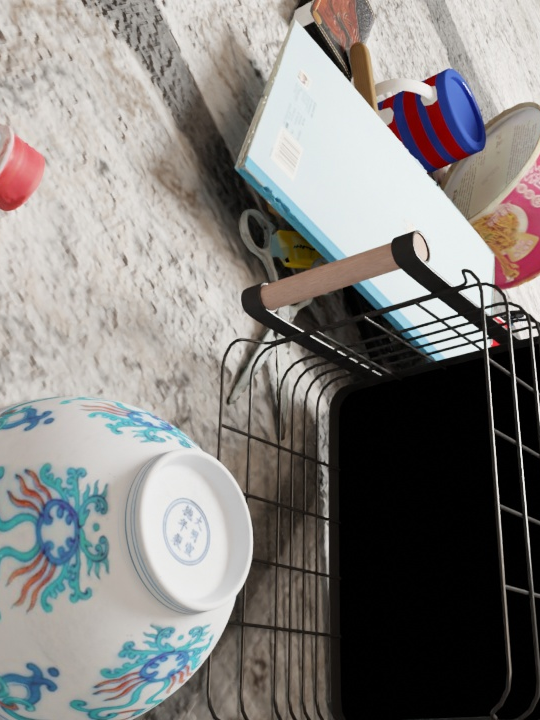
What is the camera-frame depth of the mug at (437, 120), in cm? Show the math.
Edge pixels: (397, 79), (437, 170)
Actual size across the view ≈ 8.6 cm
Apparent size = √((437 − 397)² + (170 − 79)²) = 99 px
Focal length ≈ 920 px
Distance = focal length × actual size ÷ apparent size = 920 × 8.6 ÷ 99 = 79.9 cm
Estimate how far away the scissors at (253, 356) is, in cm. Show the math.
Edge pixels: (247, 209), (234, 404)
Actual size across the view ≈ 12.4 cm
Apparent size = √((247 − 234)² + (404 − 209)²) = 195 px
Distance = focal length × actual size ÷ apparent size = 920 × 12.4 ÷ 195 = 58.5 cm
